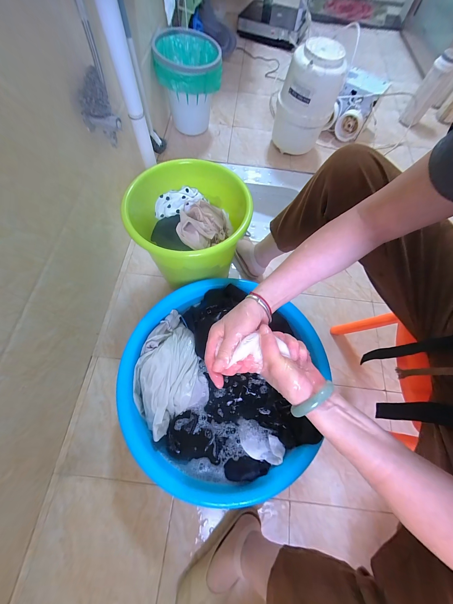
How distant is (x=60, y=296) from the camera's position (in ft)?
1.772

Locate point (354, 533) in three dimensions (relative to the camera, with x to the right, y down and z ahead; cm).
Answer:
(32.2, 58.3, 56.3)

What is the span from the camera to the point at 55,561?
519mm

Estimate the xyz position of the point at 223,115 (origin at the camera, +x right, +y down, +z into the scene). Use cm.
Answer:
(-1.7, -96.5, 115.7)

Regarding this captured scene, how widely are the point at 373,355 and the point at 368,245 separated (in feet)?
1.016

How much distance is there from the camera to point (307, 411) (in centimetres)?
27.8

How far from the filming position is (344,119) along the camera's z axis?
107.7 cm

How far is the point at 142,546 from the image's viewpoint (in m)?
0.538

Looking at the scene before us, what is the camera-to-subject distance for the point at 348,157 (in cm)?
39.8

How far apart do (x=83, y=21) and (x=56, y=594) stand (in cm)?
122.6

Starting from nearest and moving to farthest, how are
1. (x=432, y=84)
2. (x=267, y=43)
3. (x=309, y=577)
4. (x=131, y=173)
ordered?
(x=309, y=577) → (x=131, y=173) → (x=432, y=84) → (x=267, y=43)

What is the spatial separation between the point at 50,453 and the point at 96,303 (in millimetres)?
401

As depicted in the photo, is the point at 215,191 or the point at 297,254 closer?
the point at 297,254

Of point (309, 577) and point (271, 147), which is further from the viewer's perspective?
point (271, 147)

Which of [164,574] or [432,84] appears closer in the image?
[164,574]

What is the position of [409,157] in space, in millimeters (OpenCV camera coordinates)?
(946, -747, 1157)

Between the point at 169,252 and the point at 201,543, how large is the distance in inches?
27.59

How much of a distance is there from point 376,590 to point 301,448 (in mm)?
245

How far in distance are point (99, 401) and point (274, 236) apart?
0.689m

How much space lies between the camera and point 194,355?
0.570 meters

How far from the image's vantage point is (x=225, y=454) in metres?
0.494

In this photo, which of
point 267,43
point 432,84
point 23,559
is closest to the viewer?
point 23,559

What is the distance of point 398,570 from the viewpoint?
10.17 inches
